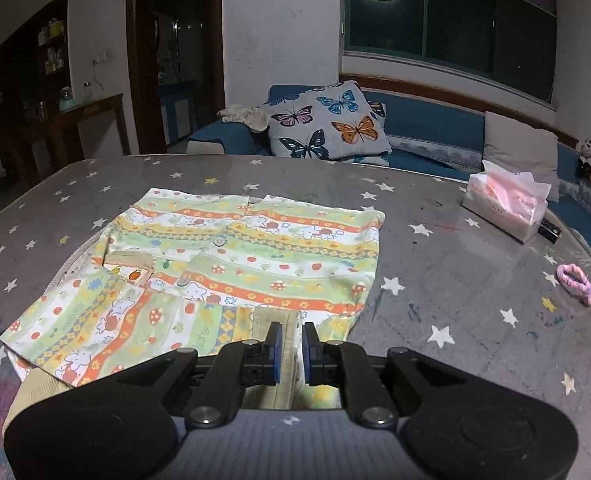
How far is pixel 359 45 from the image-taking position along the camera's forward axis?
203.9 cm

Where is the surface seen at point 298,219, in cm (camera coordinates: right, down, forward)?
(0.3, -2.4, 34.8)

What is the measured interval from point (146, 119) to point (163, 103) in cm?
56.5

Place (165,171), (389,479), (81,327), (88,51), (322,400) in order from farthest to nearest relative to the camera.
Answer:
(88,51) → (165,171) → (81,327) → (322,400) → (389,479)

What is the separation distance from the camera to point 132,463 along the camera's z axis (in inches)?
1.35

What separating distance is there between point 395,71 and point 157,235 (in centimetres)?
223.1

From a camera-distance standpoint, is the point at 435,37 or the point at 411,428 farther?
the point at 435,37

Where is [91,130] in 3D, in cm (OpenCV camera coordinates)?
(-188.7, -106.0, 215.9)

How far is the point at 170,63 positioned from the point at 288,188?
378.1 centimetres

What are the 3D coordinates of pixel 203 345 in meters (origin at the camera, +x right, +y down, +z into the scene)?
(-0.064, 0.073, 0.189)

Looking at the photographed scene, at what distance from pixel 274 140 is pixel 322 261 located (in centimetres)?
127.2

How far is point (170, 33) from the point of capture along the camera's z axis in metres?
2.881

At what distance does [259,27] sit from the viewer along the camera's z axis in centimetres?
157.3

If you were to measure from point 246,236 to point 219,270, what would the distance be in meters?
0.061

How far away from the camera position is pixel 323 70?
5.509ft

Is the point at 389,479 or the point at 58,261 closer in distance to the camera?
the point at 389,479

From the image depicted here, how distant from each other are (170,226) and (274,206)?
0.133 m

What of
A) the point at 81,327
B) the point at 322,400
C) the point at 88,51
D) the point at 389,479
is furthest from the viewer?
the point at 88,51

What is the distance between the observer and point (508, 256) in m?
0.304

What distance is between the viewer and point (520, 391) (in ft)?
0.519

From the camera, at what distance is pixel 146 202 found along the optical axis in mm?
384

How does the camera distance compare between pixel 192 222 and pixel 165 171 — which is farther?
pixel 165 171

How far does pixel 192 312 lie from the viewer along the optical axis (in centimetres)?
21.1
